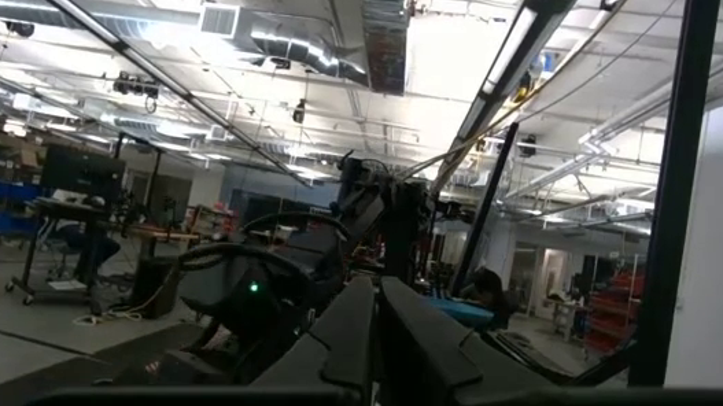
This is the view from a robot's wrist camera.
Find the distance between pixel (x=206, y=284) and the camera. Report lengths in inches. Format: JSON
Answer:
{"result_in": 14.2}
Which is the closer of the two, pixel (x=298, y=21) or pixel (x=689, y=84)? Format: JSON
Answer:
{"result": "pixel (x=689, y=84)"}
depth of pixel (x=479, y=372)
Report lengths in inches. Format: JSON
Answer:
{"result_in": 2.4}
Give the depth of pixel (x=336, y=353) relative to the camera. Report lengths in inches. Format: JSON
Answer:
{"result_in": 2.6}
